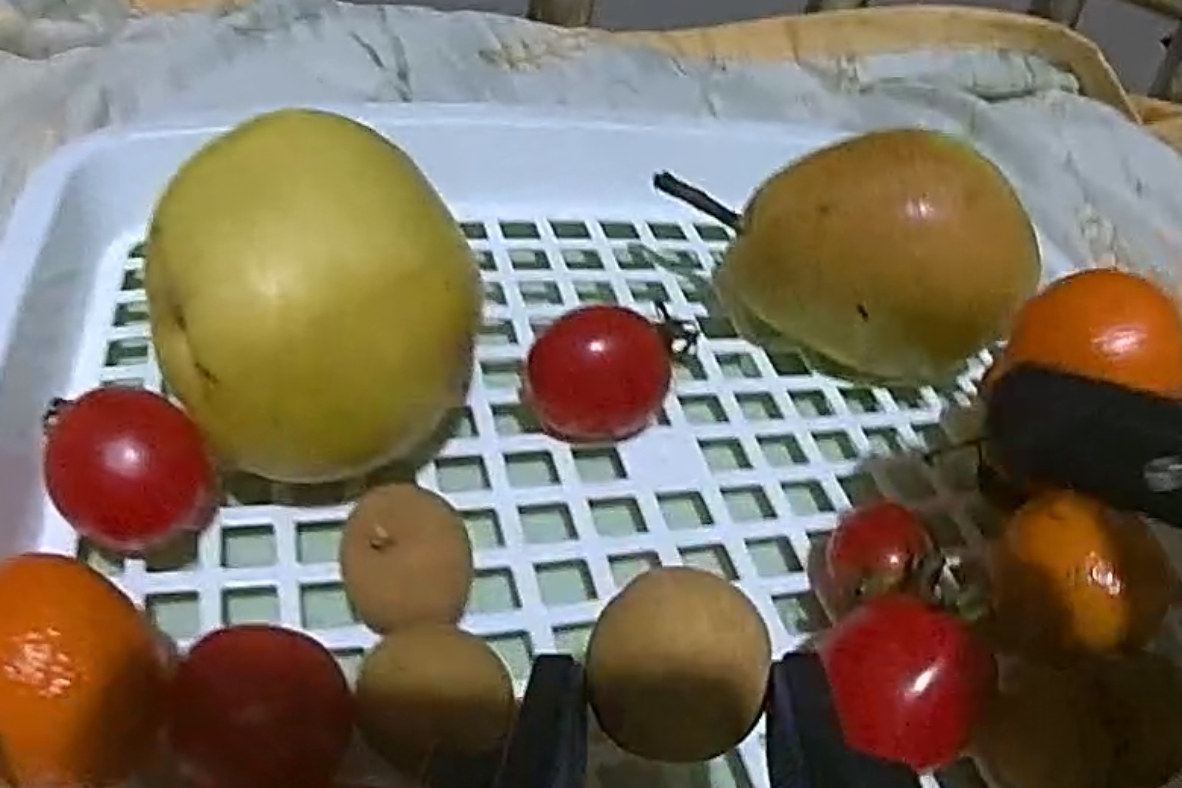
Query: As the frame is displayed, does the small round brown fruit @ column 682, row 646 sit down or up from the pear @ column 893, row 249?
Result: Down.
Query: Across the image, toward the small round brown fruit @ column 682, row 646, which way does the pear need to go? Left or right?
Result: Left.
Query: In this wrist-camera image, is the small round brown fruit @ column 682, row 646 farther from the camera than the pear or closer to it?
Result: Closer.
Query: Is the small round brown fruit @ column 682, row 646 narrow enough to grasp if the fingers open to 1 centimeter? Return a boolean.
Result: False
